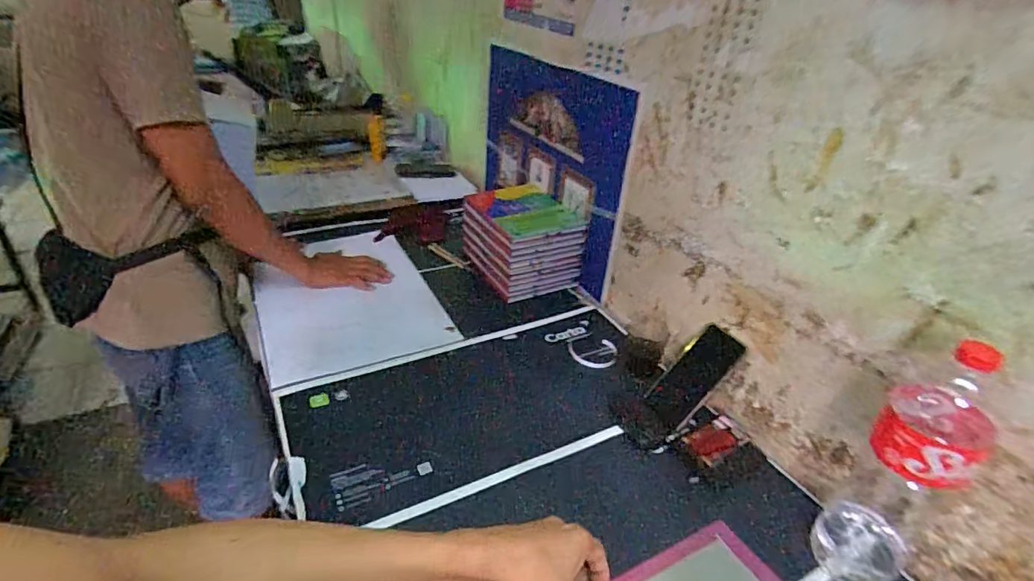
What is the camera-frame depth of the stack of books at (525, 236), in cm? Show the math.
Edge pixels: (462, 241), (585, 241)
True size across the line of sight: about 26.7 cm
Size in the image = 585 - 462 = 123 px
Focal length: about 520 px
Distance from the camera = focal length * true size / size in the image = 520 * 26.7 / 123 = 112.9 cm
